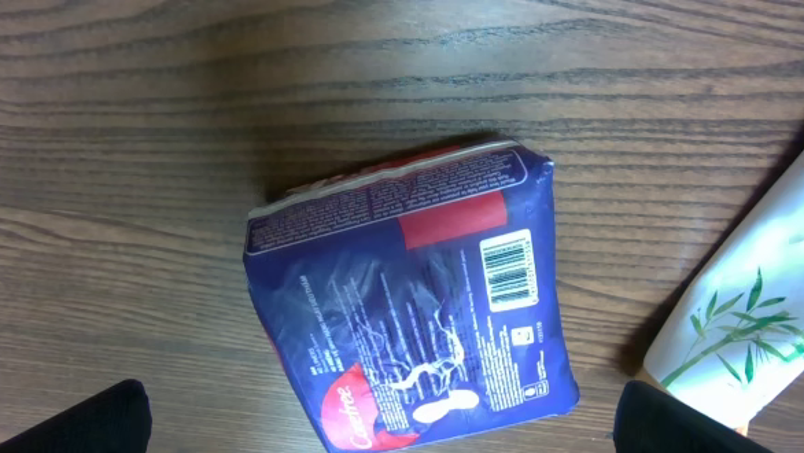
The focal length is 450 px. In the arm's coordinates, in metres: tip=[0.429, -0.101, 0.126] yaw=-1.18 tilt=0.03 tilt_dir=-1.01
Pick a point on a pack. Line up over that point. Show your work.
Pack: at (401, 254)
Spot straight below the gripper: (365, 252)
Gap right in the image ≈ 0.014 m
Gap up in the image ≈ -0.001 m
Image right, in the arm's axes = (cos(yaw), sin(yaw)) = (cos(-1.18), sin(-1.18)) = (0.381, -0.925)
Image up, in the arm's axes = (-sin(yaw), cos(yaw)) = (0.925, 0.381)
Move = gap right * image right + gap up * image up = 0.014 * (0.381, -0.925) + (-0.001) * (0.925, 0.381) = (0.004, -0.013) m
Goal = tip + move = (0.429, -0.101) + (0.004, -0.013) = (0.433, -0.114) m
Distance to move = sqrt(0.004^2 + (-0.013)^2) = 0.014 m
Lined up before the move (within 0.02 m)? 0.014 < 0.02, so yes
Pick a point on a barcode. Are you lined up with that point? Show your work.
Barcode: at (506, 249)
Spot straight below the gripper: (365, 252)
Gap right in the image ≈ 0.051 m
Gap up in the image ≈ 0.002 m
Image right, in the arm's axes = (cos(yaw), sin(yaw)) = (cos(-1.18), sin(-1.18)) = (0.381, -0.925)
Image up, in the arm's axes = (-sin(yaw), cos(yaw)) = (0.925, 0.381)
Move = gap right * image right + gap up * image up = 0.051 * (0.381, -0.925) + 0.002 * (0.925, 0.381) = (0.021, -0.046) m
Goal = tip + move = (0.429, -0.101) + (0.021, -0.046) = (0.450, -0.147) m
Distance to move = sqrt(0.021^2 + (-0.046)^2) = 0.051 m
Lined up (within 0.02 m)? 0.051 >= 0.02, so no
